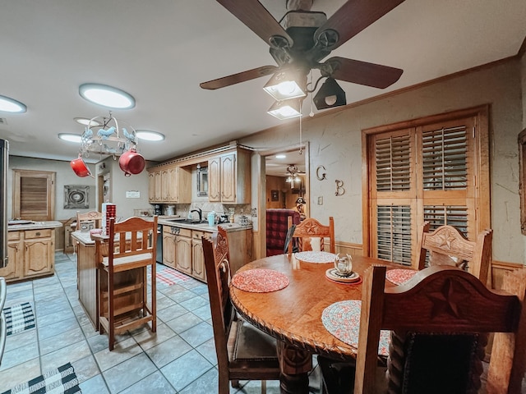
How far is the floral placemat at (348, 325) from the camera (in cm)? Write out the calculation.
Endpoints: (333, 303), (385, 356)
True size ≈ 29.4 cm
Size in the image = sqrt((385 - 333)^2 + (356 - 303)^2) = 74 px
Focal length ≈ 220 px
Depth = focal length * true size / size in the image = 220 * 29.4 / 74 = 87.4 cm
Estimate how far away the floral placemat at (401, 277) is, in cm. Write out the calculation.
Endpoints: (386, 271), (416, 272)
True size ≈ 18.6 cm
Size in the image = sqrt((416 - 386)^2 + (272 - 271)^2) = 30 px
Depth = focal length * true size / size in the image = 220 * 18.6 / 30 = 136.4 cm
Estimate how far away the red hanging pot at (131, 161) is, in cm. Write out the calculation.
Endpoints: (131, 148), (131, 175)
True size ≈ 27.0 cm
Size in the image = 175 - 148 = 27 px
Depth = focal length * true size / size in the image = 220 * 27.0 / 27 = 220.0 cm
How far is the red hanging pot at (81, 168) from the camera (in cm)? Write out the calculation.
Endpoints: (74, 159), (85, 177)
True size ≈ 25.7 cm
Size in the image = sqrt((85 - 74)^2 + (177 - 159)^2) = 21 px
Depth = focal length * true size / size in the image = 220 * 25.7 / 21 = 269.2 cm
